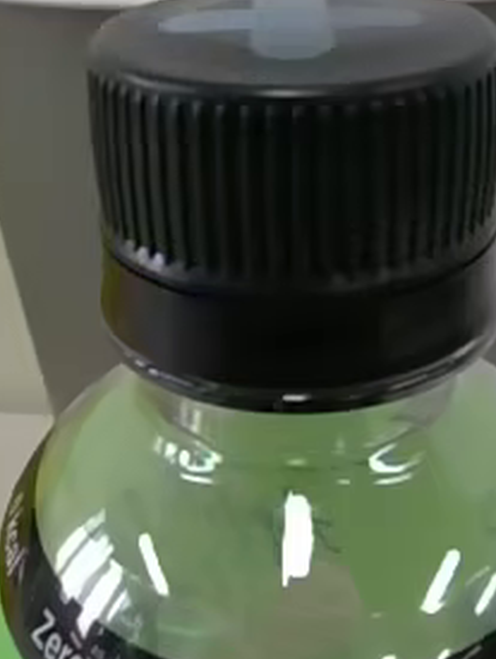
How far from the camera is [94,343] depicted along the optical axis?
0.252 m

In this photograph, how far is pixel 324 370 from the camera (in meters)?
0.080

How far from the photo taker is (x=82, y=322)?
0.829ft

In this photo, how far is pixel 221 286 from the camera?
0.078 m

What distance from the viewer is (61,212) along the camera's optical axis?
0.233 m

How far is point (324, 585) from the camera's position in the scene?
8.4 centimetres

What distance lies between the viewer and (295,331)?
0.079m

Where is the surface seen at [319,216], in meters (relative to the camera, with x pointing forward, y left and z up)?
(0.074, -0.006, 0.009)

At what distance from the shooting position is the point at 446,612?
85 mm

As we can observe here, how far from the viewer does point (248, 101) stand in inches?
2.79
